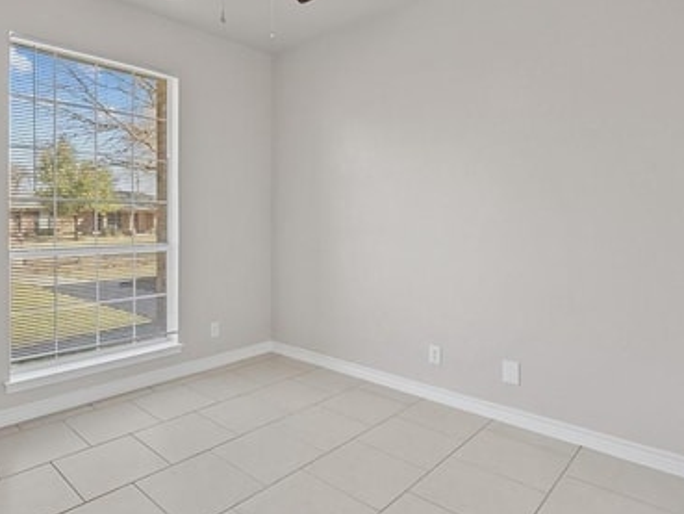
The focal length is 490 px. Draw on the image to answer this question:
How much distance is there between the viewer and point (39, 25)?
264 cm

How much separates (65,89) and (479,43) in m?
2.68

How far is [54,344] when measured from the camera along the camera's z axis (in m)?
2.96

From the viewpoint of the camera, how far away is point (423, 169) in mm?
3476

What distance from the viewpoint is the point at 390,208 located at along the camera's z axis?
3.67 m

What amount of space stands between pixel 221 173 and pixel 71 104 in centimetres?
130

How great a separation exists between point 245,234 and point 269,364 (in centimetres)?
111

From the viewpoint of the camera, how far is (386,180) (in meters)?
3.66

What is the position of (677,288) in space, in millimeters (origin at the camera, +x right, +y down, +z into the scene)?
(1576, 133, 2713)

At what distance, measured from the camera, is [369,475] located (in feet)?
8.28

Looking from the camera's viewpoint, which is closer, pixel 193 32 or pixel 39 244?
pixel 39 244

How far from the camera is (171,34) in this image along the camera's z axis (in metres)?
3.42

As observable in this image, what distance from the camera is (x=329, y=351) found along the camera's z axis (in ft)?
13.4

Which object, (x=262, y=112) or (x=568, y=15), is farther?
(x=262, y=112)

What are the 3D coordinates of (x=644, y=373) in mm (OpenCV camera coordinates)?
(1471, 566, 2826)

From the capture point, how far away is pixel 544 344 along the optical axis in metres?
3.10

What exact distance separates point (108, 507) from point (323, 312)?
2299 millimetres

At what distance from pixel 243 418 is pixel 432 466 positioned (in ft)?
3.66

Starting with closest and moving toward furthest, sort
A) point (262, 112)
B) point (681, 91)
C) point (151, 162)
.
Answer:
point (681, 91), point (151, 162), point (262, 112)

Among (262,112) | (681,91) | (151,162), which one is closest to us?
(681,91)

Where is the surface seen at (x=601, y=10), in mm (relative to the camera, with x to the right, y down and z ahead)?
(1334, -1312, 2762)

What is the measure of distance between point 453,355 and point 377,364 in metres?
0.62
